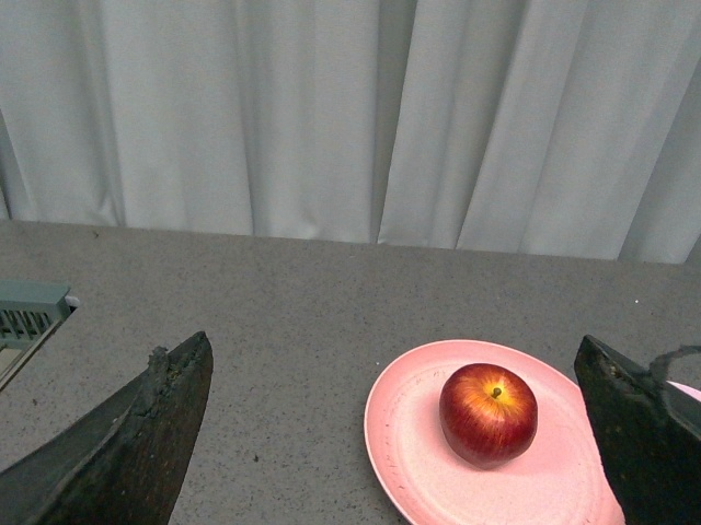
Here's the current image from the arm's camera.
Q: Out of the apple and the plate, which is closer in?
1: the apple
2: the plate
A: 1
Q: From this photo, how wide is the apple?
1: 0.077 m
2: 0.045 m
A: 1
